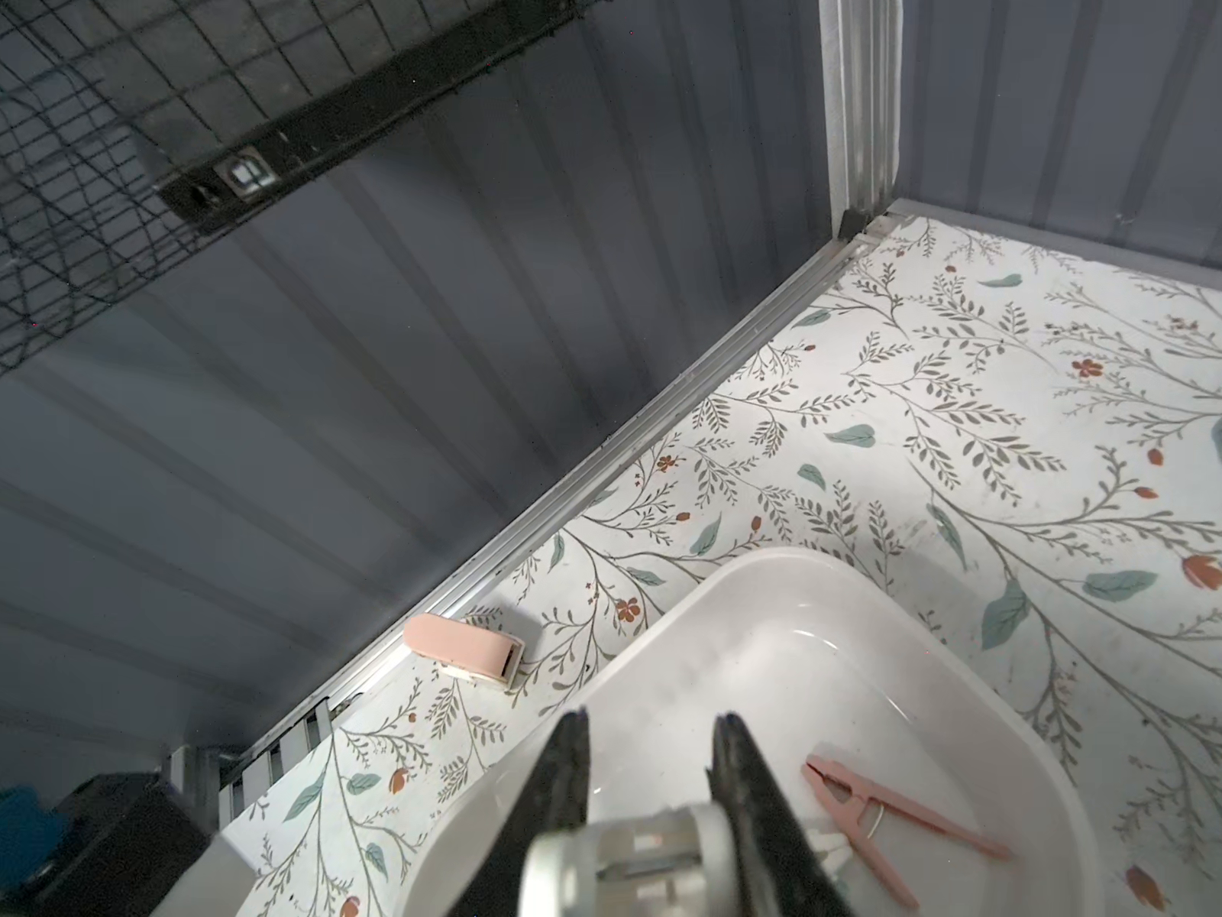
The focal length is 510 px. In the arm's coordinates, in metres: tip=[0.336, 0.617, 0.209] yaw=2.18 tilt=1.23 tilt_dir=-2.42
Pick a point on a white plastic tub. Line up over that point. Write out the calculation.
White plastic tub: pixel (748, 627)
Going straight down, the gripper lands at: (788, 866)
Offset right in the image ≈ -0.001 m
Offset up in the image ≈ 0.086 m
Image right, in the arm's axes = (cos(yaw), sin(yaw)) = (cos(2.18), sin(2.18)) = (-0.572, 0.820)
Image up, in the arm's axes = (-sin(yaw), cos(yaw)) = (-0.820, -0.572)
Move = offset right * image right + offset up * image up = -0.001 * (-0.572, 0.820) + 0.086 * (-0.820, -0.572) = (-0.070, -0.050) m
Goal = tip + move = (0.336, 0.617) + (-0.070, -0.050) = (0.266, 0.567) m
Length of the move = sqrt((-0.070)^2 + (-0.050)^2) = 0.086 m
Lined up before moving (within 0.02 m)? 0.086 >= 0.02, so no
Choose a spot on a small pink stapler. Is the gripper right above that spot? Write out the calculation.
Small pink stapler: pixel (465, 648)
Going straight down, the gripper lands at: (788, 866)
Offset right in the image ≈ -0.160 m
Offset up in the image ≈ 0.094 m
Image right, in the arm's axes = (cos(yaw), sin(yaw)) = (cos(2.18), sin(2.18)) = (-0.572, 0.820)
Image up, in the arm's axes = (-sin(yaw), cos(yaw)) = (-0.820, -0.572)
Move = offset right * image right + offset up * image up = -0.160 * (-0.572, 0.820) + 0.094 * (-0.820, -0.572) = (0.014, -0.185) m
Goal = tip + move = (0.336, 0.617) + (0.014, -0.185) = (0.350, 0.432) m
Length of the move = sqrt(0.014^2 + (-0.185)^2) = 0.186 m
Lined up (within 0.02 m)? 0.186 >= 0.02, so no
